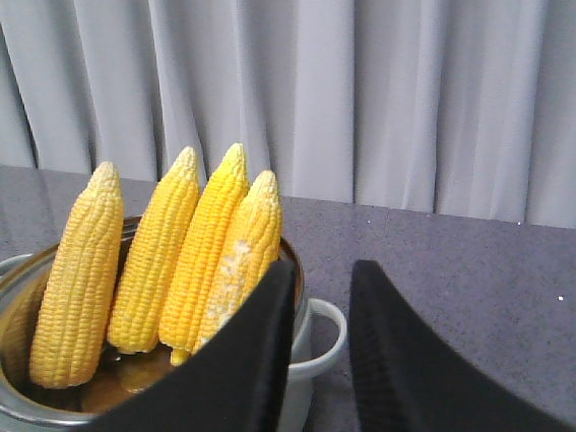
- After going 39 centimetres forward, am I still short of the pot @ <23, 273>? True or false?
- False.
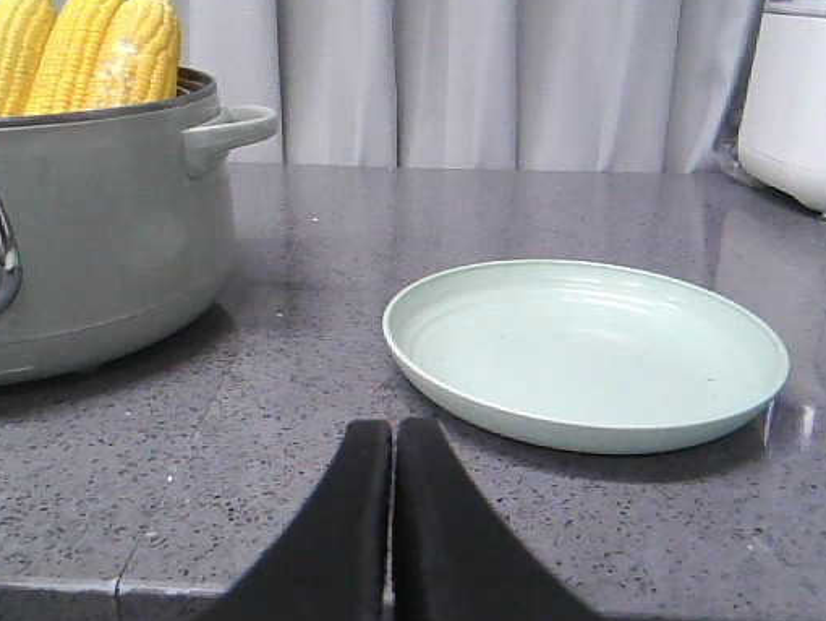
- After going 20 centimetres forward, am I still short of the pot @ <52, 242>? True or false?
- True.
